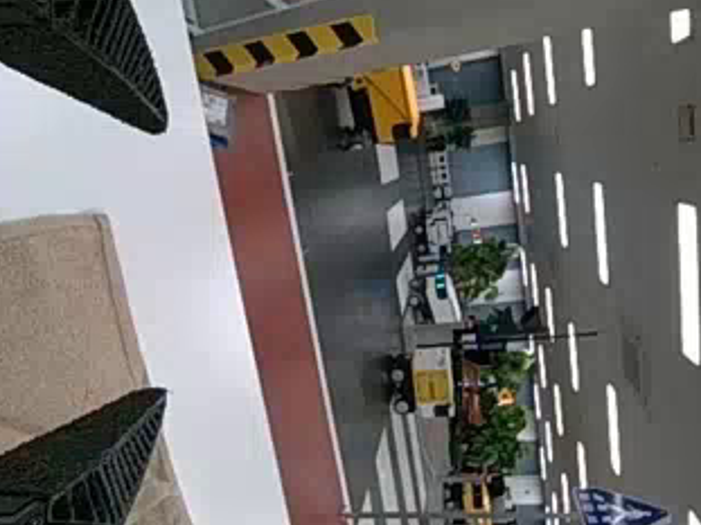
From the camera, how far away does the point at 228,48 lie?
6.679 feet

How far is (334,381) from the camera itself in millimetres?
3708

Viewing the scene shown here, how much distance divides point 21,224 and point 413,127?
4.48 metres

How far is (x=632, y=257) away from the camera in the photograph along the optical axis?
502.4cm

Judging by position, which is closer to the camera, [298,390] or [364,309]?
[298,390]

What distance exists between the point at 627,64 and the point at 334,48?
379.8 cm

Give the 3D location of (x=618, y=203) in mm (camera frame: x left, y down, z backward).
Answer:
(-2958, -646, -5271)

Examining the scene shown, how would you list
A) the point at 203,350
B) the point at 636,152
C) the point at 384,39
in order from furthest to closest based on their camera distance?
the point at 636,152 > the point at 384,39 > the point at 203,350

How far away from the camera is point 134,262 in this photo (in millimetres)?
390

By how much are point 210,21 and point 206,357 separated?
1.92 metres

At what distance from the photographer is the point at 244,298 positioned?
2419 millimetres

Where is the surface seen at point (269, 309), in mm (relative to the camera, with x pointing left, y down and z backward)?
(442, 259, -2692)

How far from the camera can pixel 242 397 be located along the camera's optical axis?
0.53m

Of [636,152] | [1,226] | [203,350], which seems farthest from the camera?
[636,152]

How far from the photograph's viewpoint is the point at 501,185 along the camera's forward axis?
34.383ft

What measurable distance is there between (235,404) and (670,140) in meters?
4.34

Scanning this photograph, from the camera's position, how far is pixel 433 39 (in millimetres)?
2129

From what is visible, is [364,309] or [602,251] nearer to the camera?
[364,309]

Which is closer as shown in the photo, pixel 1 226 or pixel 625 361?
pixel 1 226

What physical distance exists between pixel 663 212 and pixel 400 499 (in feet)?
12.94

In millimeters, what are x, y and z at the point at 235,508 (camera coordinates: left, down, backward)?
(116, 249, -496)

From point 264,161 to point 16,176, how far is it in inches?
102.74

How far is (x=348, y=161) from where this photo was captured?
493.4 cm
